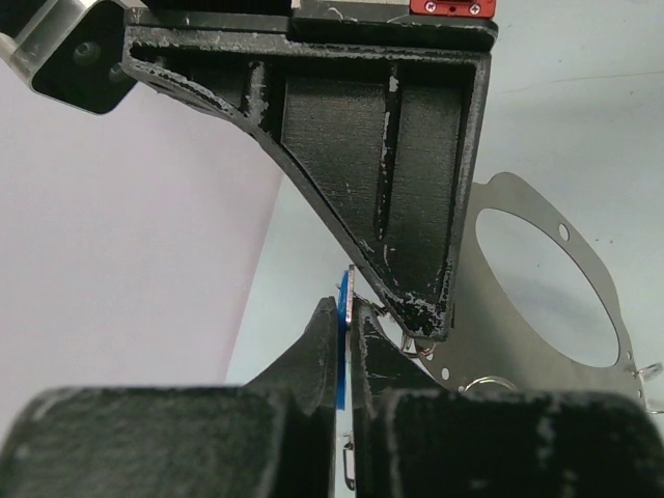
The camera's distance to point (506, 100) is greater than its distance to point (457, 176) by 281 mm.
Along the camera's viewing axis, point (287, 319) is 644 mm out.
Point (506, 100) lies at a distance from point (457, 176) of about 330 mm.
Looking at point (255, 20) and point (73, 376), what sits nearer the lens is point (255, 20).
The distance from the camera to point (639, 154) is 309 mm.
The distance from the camera to point (543, 151) is 370 mm.
From point (543, 151) to point (255, 20) it is 320 mm.
